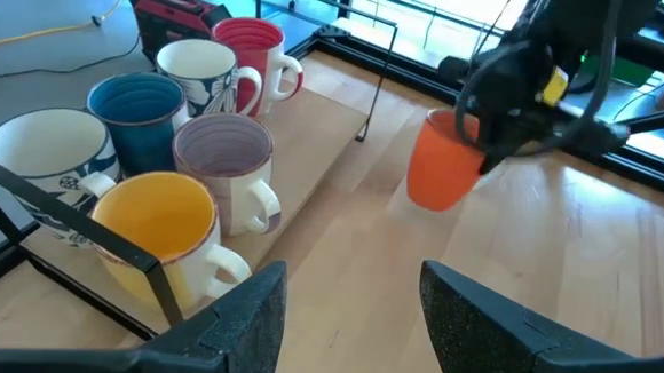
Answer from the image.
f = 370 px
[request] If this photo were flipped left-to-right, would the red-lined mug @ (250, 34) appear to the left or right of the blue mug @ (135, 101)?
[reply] left
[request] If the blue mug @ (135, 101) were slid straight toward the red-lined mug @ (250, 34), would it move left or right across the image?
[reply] right
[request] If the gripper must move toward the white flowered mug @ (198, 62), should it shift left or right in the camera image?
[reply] left
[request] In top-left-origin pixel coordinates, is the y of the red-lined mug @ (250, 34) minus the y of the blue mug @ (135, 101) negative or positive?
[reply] negative
